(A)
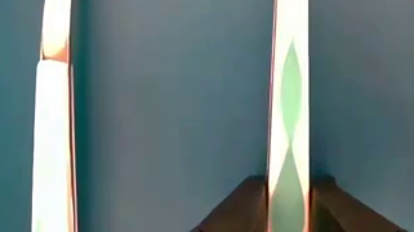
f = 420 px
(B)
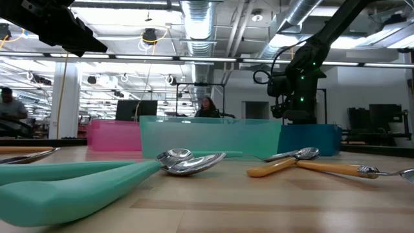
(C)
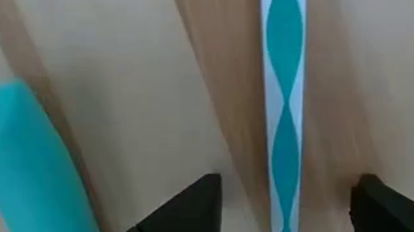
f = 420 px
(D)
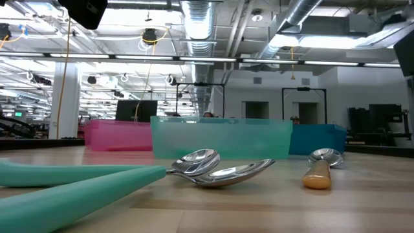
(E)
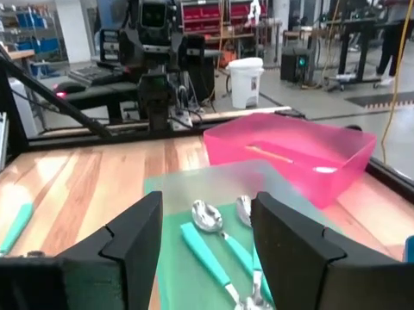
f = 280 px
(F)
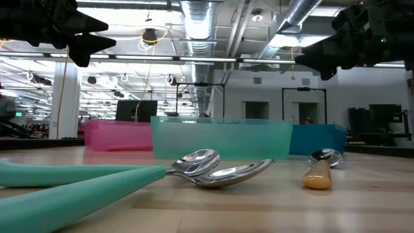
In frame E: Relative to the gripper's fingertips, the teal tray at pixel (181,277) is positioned 0.009 m left, 0.187 m down and 0.157 m forward.
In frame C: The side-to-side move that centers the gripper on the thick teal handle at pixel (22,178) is 0.062 m left.
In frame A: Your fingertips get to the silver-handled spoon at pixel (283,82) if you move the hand 0.002 m left, 0.030 m up and 0.001 m back.
